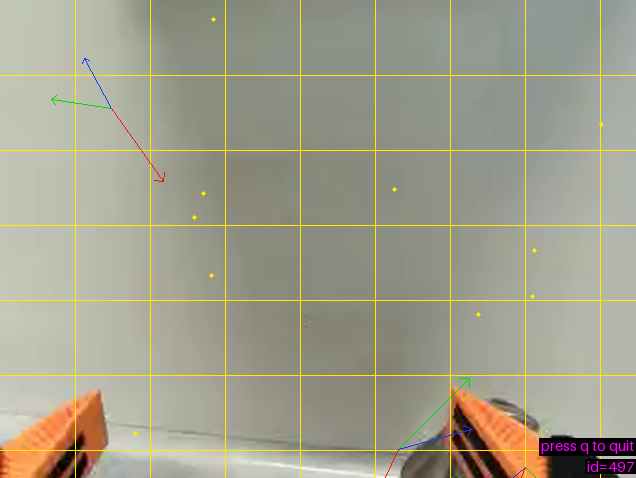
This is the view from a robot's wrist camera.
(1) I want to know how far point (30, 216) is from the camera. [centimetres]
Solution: 32.9
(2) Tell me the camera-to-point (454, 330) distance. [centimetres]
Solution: 31.8
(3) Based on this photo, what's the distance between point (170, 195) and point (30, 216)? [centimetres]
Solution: 12.1
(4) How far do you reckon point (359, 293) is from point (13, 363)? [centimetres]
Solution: 32.9
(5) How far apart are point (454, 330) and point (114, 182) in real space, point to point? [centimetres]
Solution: 26.6
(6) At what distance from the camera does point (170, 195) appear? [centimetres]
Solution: 31.2
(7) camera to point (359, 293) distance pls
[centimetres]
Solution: 31.8
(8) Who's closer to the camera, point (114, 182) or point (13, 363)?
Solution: point (114, 182)
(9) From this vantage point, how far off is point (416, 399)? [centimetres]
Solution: 33.7
